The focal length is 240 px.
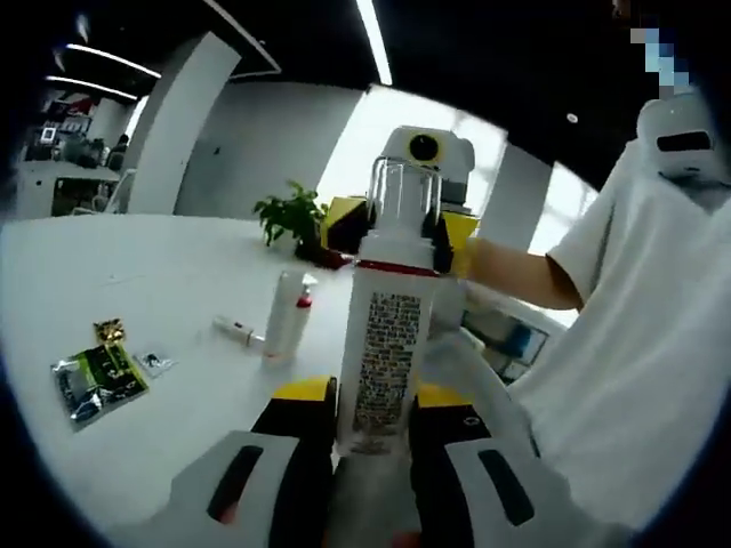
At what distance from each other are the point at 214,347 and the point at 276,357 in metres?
0.12

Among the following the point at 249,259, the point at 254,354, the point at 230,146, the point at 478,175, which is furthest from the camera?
the point at 230,146

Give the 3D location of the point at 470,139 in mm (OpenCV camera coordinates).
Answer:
(1097, -1474, 2214)

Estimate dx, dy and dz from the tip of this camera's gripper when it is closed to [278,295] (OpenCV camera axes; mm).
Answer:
(-133, -19, 213)

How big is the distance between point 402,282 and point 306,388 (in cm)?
6.2

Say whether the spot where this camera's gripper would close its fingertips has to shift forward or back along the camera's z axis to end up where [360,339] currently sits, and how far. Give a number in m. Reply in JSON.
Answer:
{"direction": "back", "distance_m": 0.041}

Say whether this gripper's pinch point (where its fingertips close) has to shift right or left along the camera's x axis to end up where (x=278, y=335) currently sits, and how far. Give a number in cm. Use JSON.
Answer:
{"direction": "left", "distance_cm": 14.7}

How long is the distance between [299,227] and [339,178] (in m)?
1.71

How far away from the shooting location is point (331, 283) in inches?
39.54

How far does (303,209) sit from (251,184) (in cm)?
212.7

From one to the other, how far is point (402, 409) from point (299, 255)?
1201 mm

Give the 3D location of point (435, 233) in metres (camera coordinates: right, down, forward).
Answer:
(0.024, -0.015, 0.086)

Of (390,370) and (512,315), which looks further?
(512,315)

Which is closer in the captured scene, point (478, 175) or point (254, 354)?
point (254, 354)

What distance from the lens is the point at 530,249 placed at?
7.258 feet

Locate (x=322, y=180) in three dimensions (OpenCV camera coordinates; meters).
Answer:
(-0.539, -1.042, 2.553)

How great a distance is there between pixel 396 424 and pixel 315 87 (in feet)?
11.19

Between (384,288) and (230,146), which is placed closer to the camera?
(384,288)

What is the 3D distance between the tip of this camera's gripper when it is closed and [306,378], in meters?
0.33

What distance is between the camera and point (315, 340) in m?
0.54

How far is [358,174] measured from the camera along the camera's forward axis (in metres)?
2.49

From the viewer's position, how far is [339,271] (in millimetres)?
1256

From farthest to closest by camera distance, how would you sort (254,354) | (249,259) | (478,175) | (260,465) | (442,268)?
(478,175) > (249,259) > (254,354) > (442,268) > (260,465)

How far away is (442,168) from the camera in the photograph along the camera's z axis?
6.87 inches

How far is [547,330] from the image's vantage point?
2.25m

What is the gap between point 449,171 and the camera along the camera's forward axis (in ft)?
0.57

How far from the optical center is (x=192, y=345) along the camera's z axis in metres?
0.33
